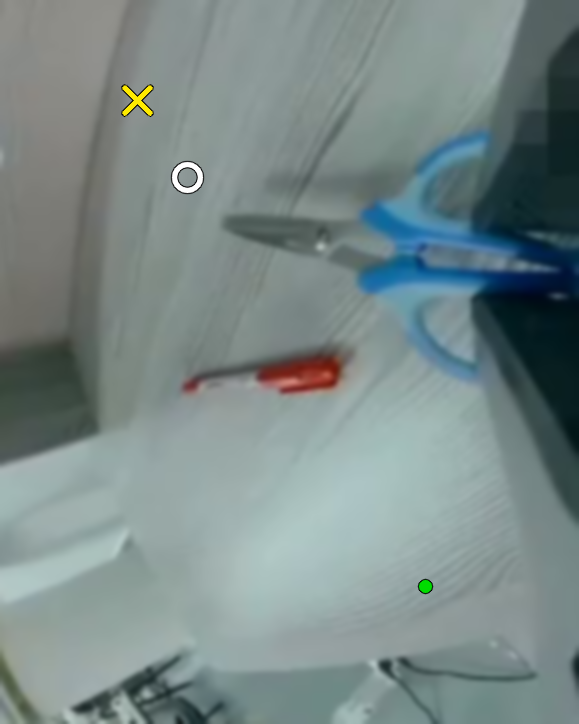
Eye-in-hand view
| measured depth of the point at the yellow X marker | 9.5 inches |
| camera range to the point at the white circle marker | 8.6 inches |
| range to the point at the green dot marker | 7.0 inches |
